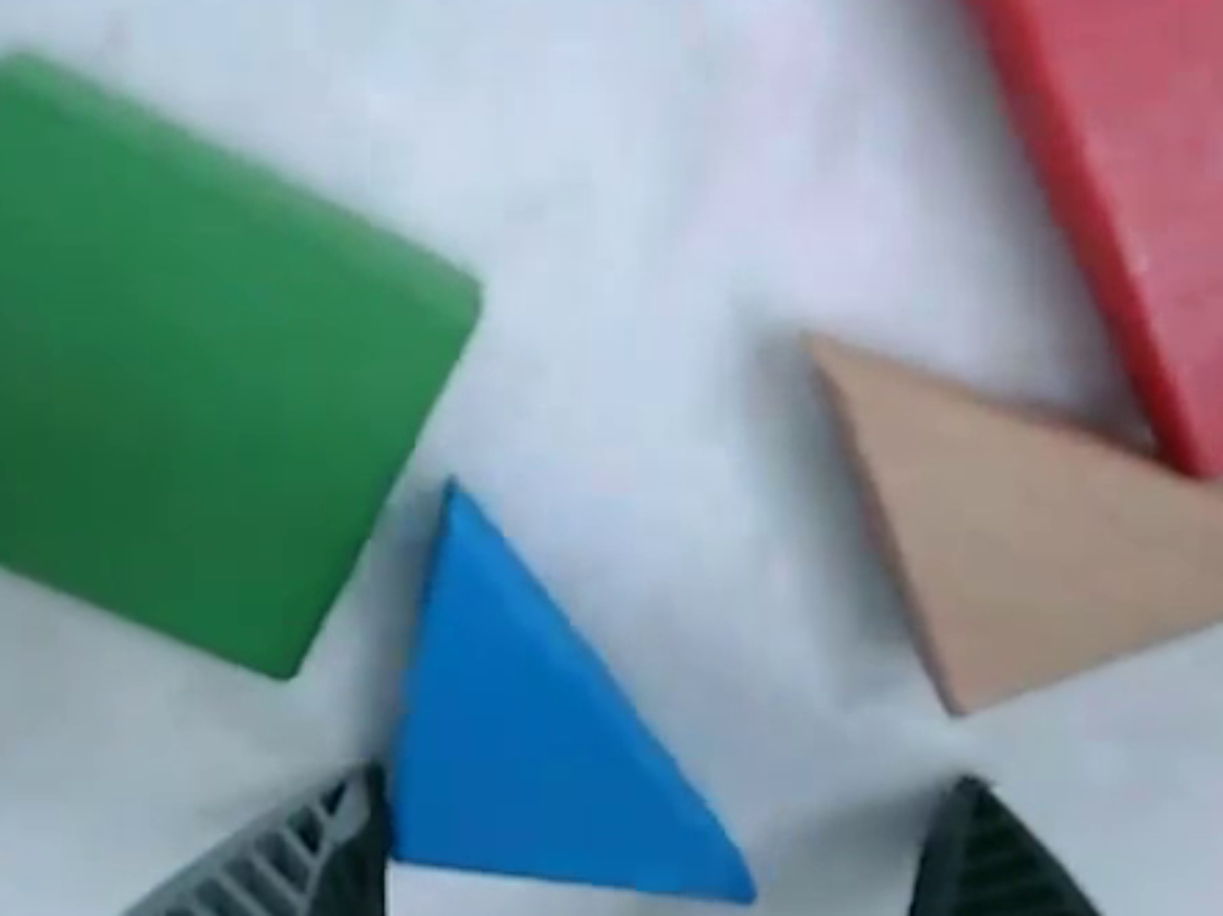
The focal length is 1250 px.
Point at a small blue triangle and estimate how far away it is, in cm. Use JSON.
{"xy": [529, 731], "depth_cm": 11.3}
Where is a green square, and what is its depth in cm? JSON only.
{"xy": [170, 363], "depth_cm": 9.4}
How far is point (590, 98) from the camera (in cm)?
9.4
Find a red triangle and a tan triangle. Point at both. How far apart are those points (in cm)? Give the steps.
Red triangle: pixel (1180, 167), depth ≈ 8.7 cm
Tan triangle: pixel (1038, 541), depth ≈ 10.0 cm
Offset in the image plane ≈ 2.6 cm
Depth offset = 10.0 − 8.7 = 1.3 cm
Distance = √(offset in the image plane² + depth offset²) = √(2.6² + 1.3²) = 2.9 cm
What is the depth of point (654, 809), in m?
0.116
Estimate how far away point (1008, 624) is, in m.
0.102
